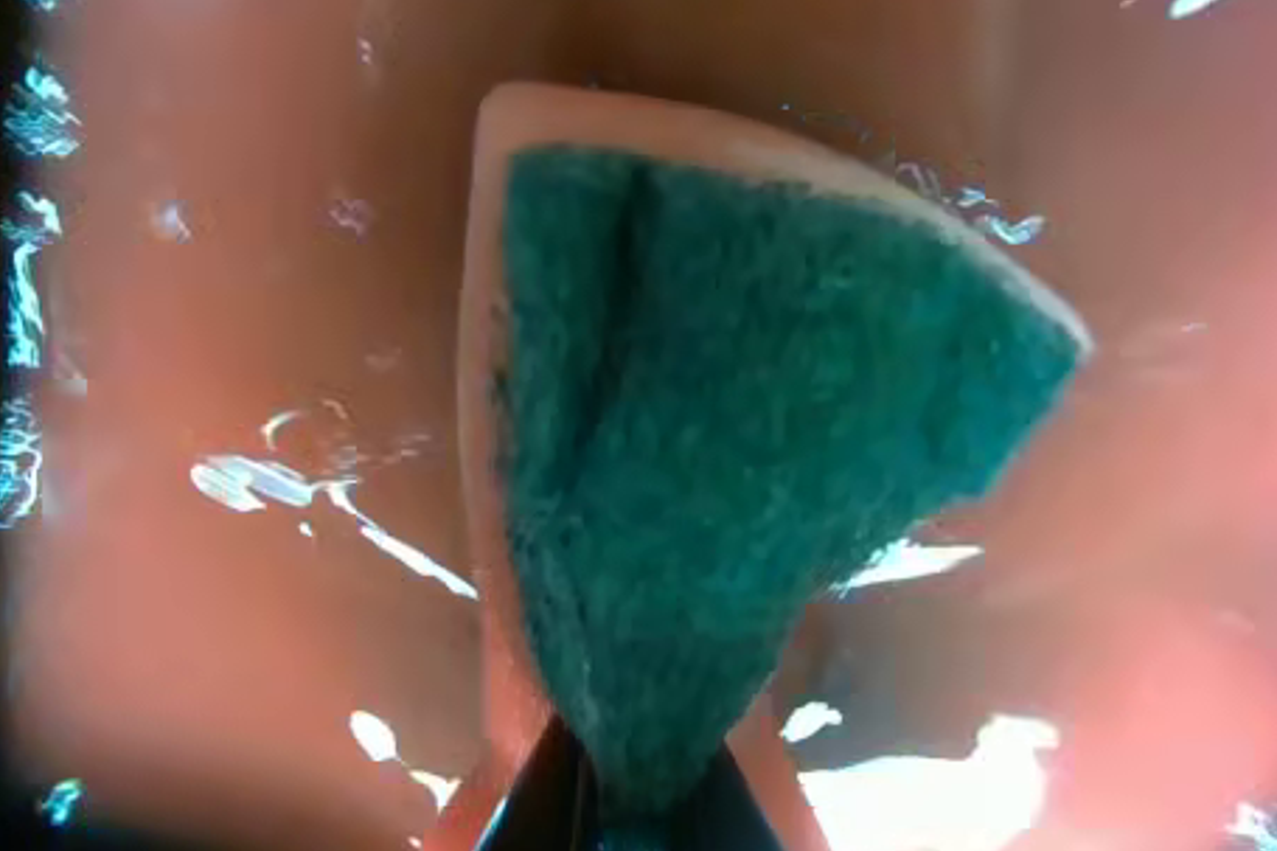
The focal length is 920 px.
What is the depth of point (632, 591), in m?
0.082
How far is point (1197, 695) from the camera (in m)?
0.115
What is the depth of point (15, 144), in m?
0.095
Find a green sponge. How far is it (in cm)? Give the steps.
Location: (784, 377)
Opposite edges: (503, 237), (846, 577)
Apparent size = √((846 − 503)² + (577 − 237)²) = 483 px
Real size ≈ 4.6 cm
Depth = focal length × real size / apparent size = 920 × 4.6 / 483 = 8.8 cm
